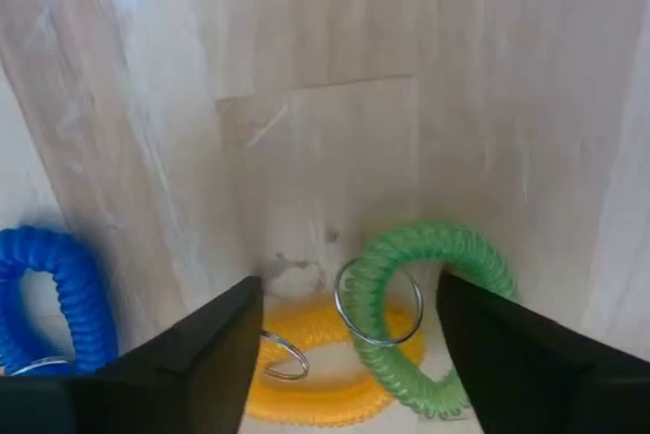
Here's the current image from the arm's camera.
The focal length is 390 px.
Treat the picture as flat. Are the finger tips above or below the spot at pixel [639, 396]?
above
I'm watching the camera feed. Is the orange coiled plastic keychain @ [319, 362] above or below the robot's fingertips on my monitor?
below
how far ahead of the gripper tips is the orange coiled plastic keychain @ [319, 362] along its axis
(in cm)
0.5
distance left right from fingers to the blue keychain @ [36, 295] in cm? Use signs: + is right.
-9.0
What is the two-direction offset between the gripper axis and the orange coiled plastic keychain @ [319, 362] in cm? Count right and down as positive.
(-0.7, 3.0)
